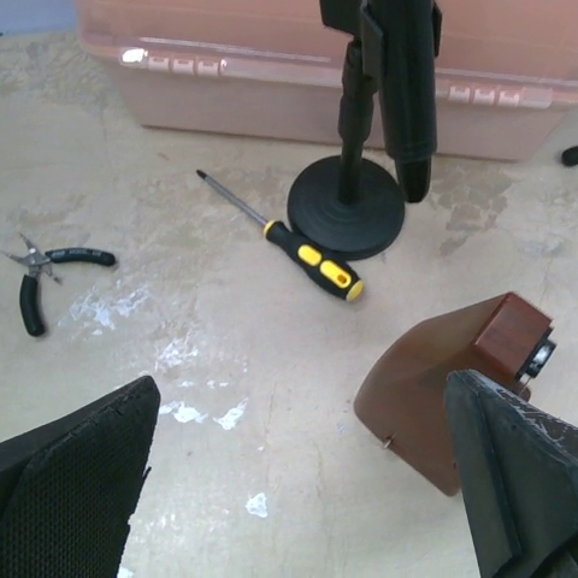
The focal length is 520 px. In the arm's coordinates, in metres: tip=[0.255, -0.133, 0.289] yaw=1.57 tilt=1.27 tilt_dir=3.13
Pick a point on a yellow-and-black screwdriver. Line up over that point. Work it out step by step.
Yellow-and-black screwdriver: at (330, 271)
Spot straight below the gripper: (312, 477)
Offset right in the image ~ 0.012 m
Offset up in the image ~ 0.160 m
Image right, in the arm's axes = (cos(yaw), sin(yaw)) = (cos(1.57), sin(1.57)) = (0.001, 1.000)
Image up, in the arm's axes = (-sin(yaw), cos(yaw)) = (-1.000, 0.001)
Move = offset right * image right + offset up * image up = 0.012 * (0.001, 1.000) + 0.160 * (-1.000, 0.001) = (-0.160, 0.012) m
Goal = tip + move = (0.255, -0.133) + (-0.160, 0.012) = (0.095, -0.121) m
Length of the move = sqrt((-0.160)**2 + 0.012**2) = 0.160 m
Lined up to begin with (within 0.02 m)? 0.160 >= 0.02, so no
